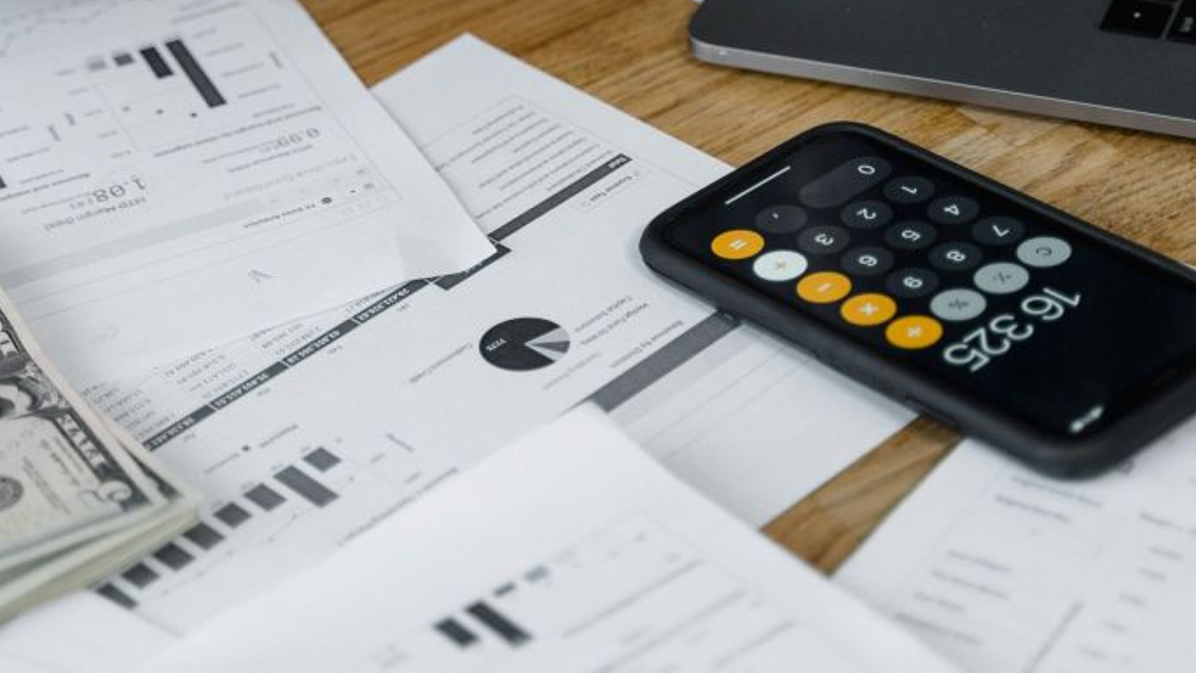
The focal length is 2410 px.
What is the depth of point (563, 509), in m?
0.58
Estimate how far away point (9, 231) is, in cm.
70.5
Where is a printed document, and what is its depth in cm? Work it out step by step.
Position in the image: (483, 352)
Opposite edges: (105, 589), (721, 170)
Apparent span = √((721 − 105)² + (589 − 170)²) = 745 px
Physical span ≈ 19.7 cm
Depth = focal length × physical span ÷ apparent span = 2410 × 19.7 ÷ 745 = 63.7 cm
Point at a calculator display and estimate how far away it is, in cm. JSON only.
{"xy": [959, 282], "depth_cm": 62.6}
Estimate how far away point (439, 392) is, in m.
0.64
